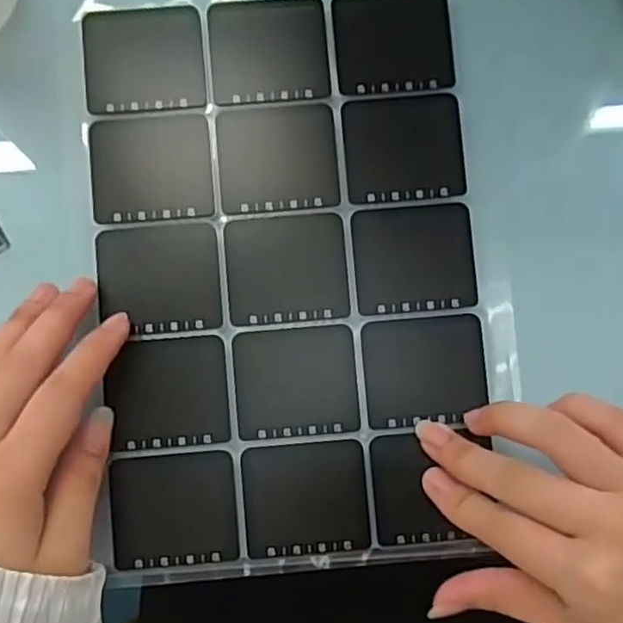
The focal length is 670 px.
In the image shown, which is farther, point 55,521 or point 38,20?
point 38,20

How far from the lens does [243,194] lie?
0.33m

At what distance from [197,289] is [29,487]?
4.48 inches

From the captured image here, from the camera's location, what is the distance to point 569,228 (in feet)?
1.85

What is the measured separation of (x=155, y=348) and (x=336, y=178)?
0.379 feet

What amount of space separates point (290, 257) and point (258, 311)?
30 mm

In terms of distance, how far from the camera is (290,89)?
0.34 metres

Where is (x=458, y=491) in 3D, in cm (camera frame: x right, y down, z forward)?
(6.3, 7.8, 27.8)

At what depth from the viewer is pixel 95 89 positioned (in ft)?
1.11

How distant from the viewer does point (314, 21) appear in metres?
0.34

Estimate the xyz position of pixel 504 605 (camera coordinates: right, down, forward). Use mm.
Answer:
(78, 119, 255)

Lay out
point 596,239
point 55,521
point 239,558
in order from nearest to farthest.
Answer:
1. point 55,521
2. point 239,558
3. point 596,239

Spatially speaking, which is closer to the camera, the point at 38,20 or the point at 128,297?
the point at 128,297

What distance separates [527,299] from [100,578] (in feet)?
1.46

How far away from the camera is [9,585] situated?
0.24 m

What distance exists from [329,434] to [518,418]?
8.6 cm

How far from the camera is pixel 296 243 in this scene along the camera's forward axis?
0.32 m

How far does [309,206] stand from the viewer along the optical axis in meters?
0.32

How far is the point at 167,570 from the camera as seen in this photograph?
0.29 m

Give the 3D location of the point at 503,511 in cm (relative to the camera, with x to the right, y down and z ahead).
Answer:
(7.6, 8.0, 25.5)

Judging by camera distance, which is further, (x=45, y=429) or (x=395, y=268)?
(x=395, y=268)

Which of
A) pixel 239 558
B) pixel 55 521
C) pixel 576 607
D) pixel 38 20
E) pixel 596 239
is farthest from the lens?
pixel 596 239
